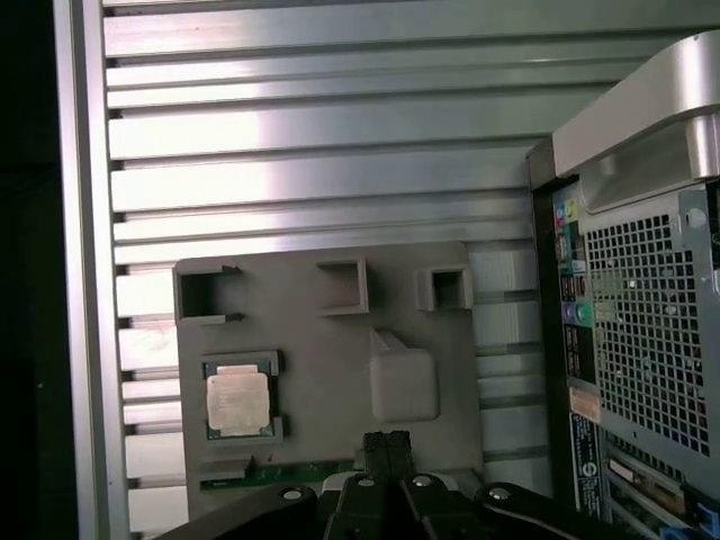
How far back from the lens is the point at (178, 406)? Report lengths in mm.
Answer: 330
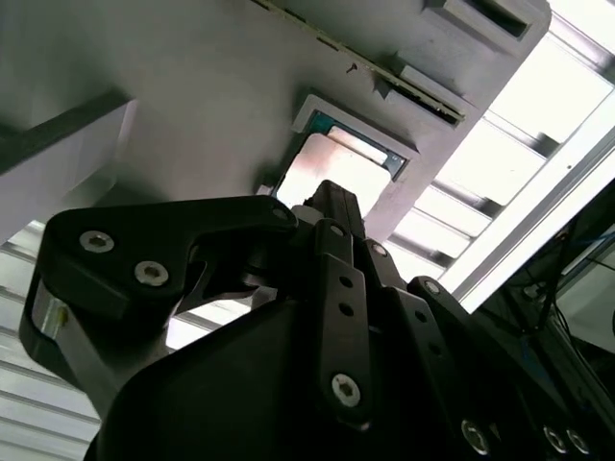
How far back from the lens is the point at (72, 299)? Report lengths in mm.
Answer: 70
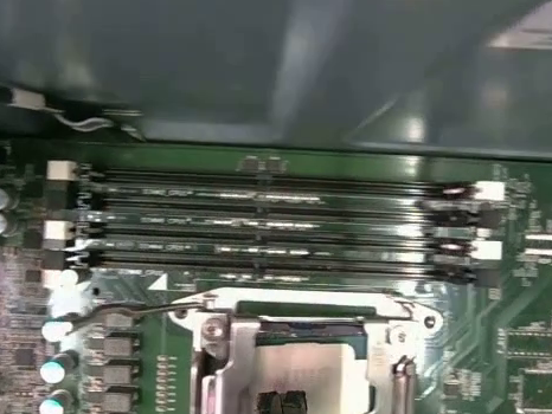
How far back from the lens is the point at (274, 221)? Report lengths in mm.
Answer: 177
